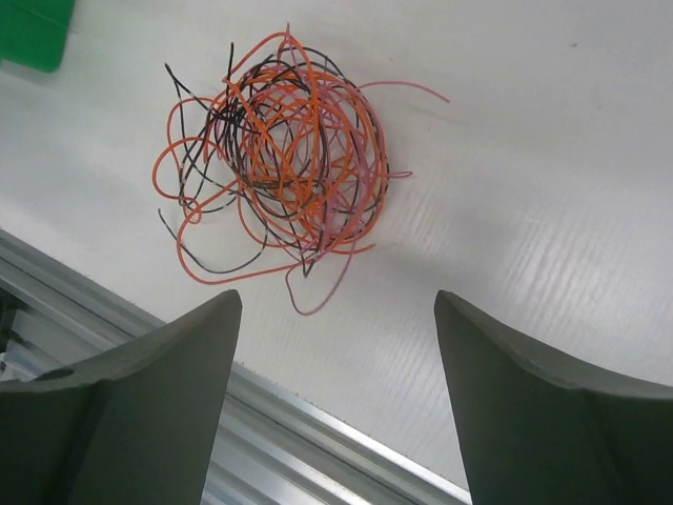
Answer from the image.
The left/right displacement of the green tray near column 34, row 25 relative to the tool tip is 218mm left.
